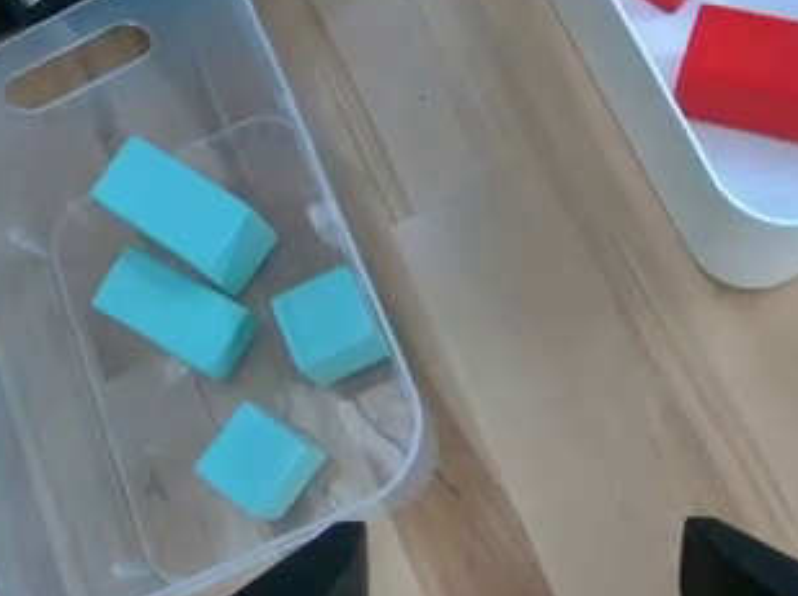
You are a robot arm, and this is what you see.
Query: To find the red bar block seen at (776, 70) in the image after spotting the teal cube seen at (184, 212), should I look left or right?
Result: Right
Query: Scanning the photo from the right edge inward, does the red bar block seen at (776, 70) show up earlier than the teal cube seen at (184, 212)?
Result: Yes
